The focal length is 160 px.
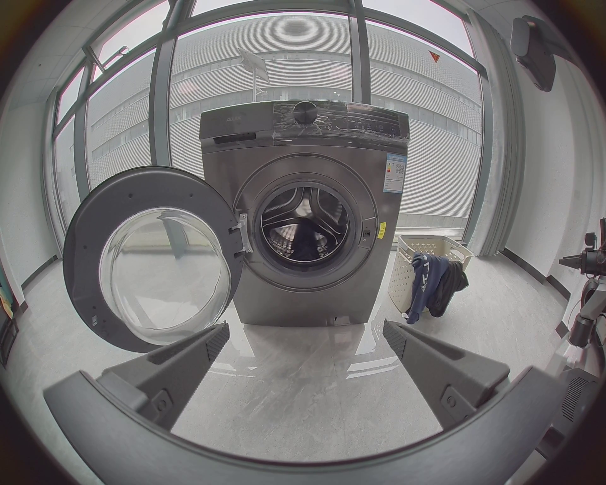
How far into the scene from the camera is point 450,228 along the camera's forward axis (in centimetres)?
138.7

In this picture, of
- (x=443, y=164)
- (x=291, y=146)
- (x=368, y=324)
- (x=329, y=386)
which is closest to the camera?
(x=291, y=146)

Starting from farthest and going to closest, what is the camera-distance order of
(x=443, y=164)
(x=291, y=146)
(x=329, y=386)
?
(x=443, y=164) > (x=329, y=386) > (x=291, y=146)

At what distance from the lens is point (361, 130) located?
355 millimetres

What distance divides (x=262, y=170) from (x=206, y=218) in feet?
0.630

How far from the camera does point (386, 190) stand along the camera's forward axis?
43.4 cm

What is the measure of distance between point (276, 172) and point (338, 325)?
0.672 meters

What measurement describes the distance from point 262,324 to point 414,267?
0.705 metres

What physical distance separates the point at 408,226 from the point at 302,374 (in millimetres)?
1453

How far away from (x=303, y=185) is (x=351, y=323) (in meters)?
0.630

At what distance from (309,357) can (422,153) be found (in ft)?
5.323

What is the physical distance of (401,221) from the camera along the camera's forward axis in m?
1.338

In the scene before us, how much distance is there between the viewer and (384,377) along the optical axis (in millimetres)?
467

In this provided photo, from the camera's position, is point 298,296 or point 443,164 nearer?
point 298,296

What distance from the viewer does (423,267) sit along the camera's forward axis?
1.833 feet

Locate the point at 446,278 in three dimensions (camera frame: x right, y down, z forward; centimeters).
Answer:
(64.0, 16.2, 57.3)

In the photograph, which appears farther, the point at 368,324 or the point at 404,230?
the point at 404,230

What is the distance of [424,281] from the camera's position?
56.0 centimetres

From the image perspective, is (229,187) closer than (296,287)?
Yes

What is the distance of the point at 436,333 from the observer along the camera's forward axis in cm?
59.2

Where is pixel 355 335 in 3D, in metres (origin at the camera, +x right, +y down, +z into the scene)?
(0.237, 0.419, 0.655)

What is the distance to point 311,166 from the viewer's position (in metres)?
0.415

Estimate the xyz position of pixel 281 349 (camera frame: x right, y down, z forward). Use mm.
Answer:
(-87, 445, 602)
